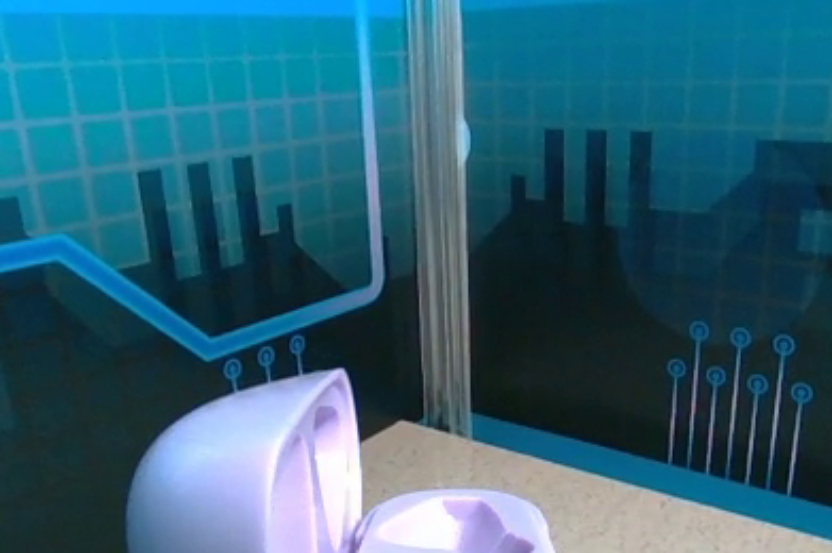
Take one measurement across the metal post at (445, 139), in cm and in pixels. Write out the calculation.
Physical size ≈ 5.5 cm
Edge pixels: (412, 141), (467, 139)
Apparent size = √((467 − 412)² + (141 − 139)²) = 55 px
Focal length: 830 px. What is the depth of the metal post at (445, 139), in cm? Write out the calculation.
Depth = focal length × physical size ÷ apparent size = 830 × 5.5 ÷ 55 = 83.0 cm
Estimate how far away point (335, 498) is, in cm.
8.2
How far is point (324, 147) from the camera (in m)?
0.737
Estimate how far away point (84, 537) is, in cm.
60.7
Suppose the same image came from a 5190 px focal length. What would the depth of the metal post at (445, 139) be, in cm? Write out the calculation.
Depth = focal length × physical size ÷ apparent size = 5190 × 5.5 ÷ 55 = 519.0 cm
